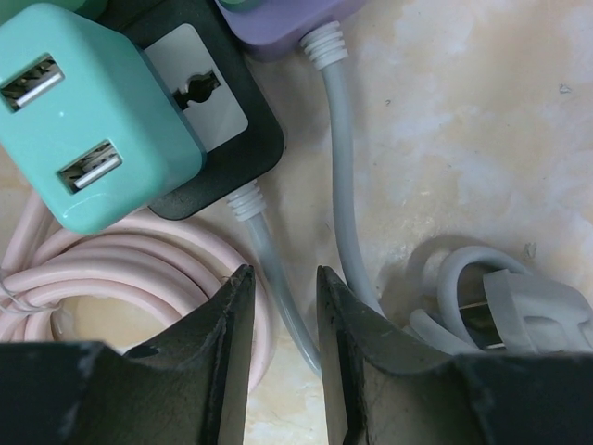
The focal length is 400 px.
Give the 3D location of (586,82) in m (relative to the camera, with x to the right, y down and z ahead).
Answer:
(0.105, -0.051, 0.147)

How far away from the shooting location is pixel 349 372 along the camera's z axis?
2.72 inches

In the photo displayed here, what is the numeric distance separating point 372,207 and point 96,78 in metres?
0.11

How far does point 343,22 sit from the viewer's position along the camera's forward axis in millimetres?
140

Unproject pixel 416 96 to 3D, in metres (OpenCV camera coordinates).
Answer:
(0.044, -0.046, 0.147)

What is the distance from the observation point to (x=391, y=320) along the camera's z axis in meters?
0.17

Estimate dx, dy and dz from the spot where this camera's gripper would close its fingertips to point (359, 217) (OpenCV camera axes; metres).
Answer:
(0.029, -0.021, 0.008)

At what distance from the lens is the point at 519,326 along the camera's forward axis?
137 mm

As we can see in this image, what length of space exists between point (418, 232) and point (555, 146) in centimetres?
5.9

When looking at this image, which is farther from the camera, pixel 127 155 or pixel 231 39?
pixel 231 39

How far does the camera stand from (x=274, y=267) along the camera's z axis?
15.2 centimetres

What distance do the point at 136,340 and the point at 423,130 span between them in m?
0.14

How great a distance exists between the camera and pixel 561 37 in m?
0.14

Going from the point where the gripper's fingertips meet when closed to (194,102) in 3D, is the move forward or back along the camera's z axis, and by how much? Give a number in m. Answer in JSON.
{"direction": "back", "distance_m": 0.032}

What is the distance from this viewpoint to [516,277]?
0.14m

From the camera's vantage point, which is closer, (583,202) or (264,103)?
(264,103)

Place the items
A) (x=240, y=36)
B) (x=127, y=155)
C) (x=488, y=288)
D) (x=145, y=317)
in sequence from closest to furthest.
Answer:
(x=127, y=155) < (x=240, y=36) < (x=488, y=288) < (x=145, y=317)

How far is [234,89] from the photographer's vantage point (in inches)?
4.58

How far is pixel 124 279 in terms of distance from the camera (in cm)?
14.2

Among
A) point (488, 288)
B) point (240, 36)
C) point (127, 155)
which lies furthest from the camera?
point (488, 288)

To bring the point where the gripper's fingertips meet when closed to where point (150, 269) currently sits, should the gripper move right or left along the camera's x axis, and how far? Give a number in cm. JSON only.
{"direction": "left", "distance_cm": 5.0}

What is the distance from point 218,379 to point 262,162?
0.07m

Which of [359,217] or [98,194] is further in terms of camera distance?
[359,217]

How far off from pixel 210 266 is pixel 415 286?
0.276 feet

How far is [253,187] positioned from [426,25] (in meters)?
0.08

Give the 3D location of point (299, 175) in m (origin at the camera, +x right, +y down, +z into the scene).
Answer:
(0.001, -0.018, 0.153)

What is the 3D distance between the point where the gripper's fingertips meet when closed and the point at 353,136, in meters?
0.06
